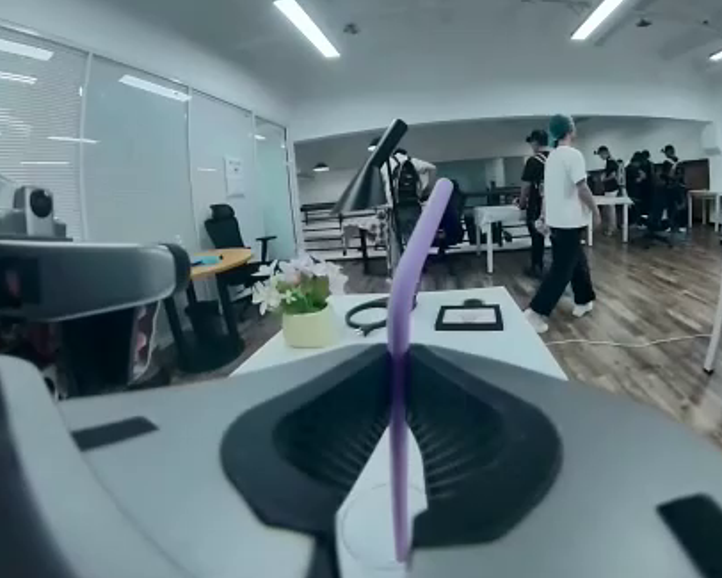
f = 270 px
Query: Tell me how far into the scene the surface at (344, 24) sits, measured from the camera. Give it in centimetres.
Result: 254.2 centimetres.
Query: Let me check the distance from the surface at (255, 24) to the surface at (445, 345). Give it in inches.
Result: 167.2 inches.
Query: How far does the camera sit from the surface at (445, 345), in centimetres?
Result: 53.9 centimetres.
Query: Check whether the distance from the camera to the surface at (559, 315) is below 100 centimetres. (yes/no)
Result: No.
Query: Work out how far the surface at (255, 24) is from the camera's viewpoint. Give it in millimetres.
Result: 2366 millimetres.
